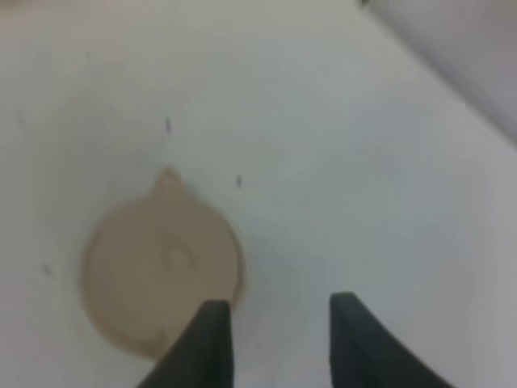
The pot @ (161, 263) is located 227 mm from the end effector's fingertips.
